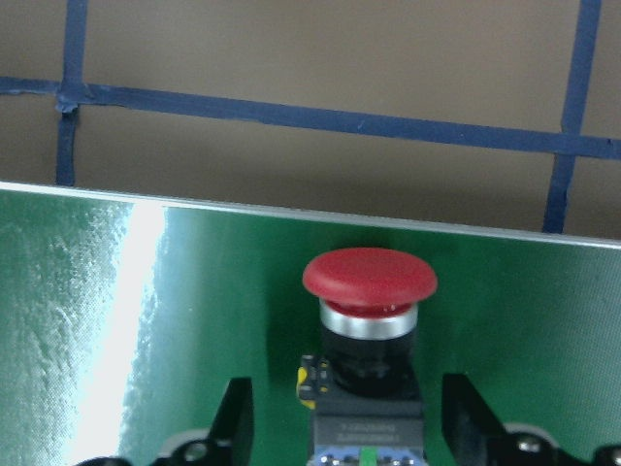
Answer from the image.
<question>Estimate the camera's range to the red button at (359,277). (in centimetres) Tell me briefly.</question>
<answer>Depth: 13.8 cm.</answer>
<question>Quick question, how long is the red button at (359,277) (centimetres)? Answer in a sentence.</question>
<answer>I'd say 4.2 cm.</answer>
